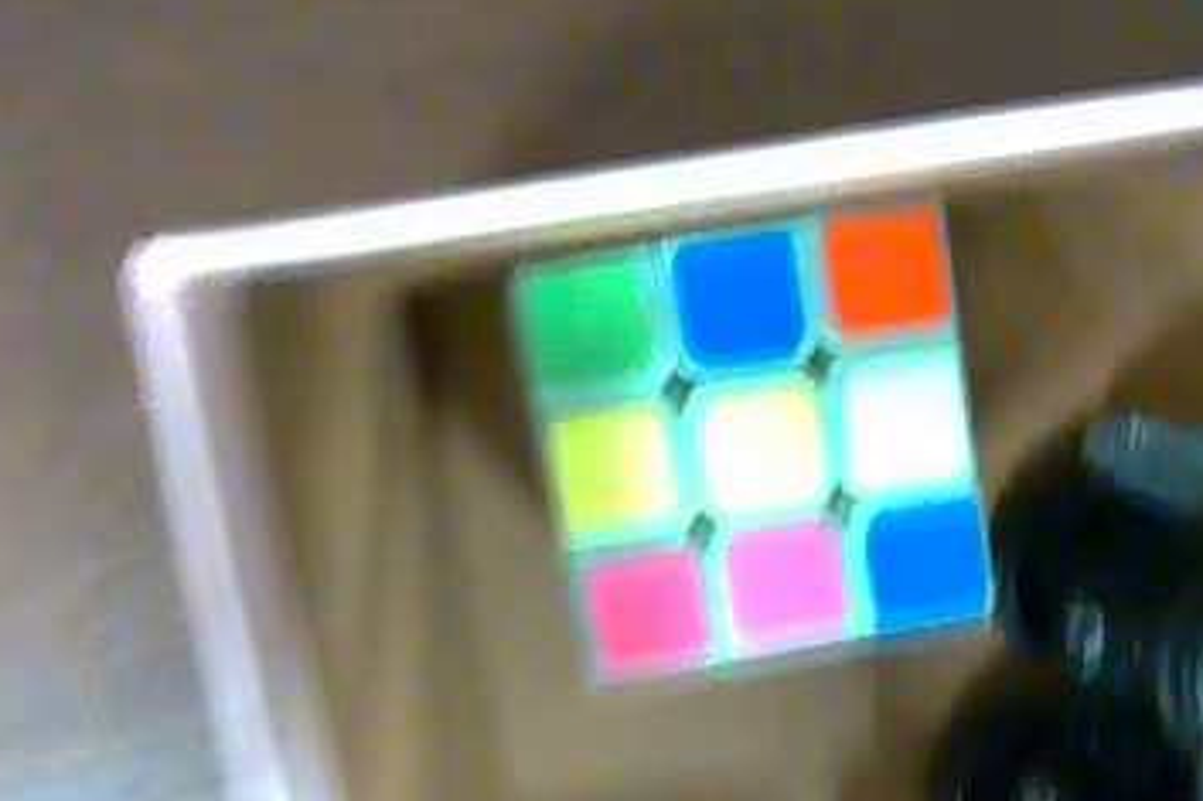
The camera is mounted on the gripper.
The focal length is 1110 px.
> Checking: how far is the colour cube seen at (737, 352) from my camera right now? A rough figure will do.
I'd say 14 centimeters.
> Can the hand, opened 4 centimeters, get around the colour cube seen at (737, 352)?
no
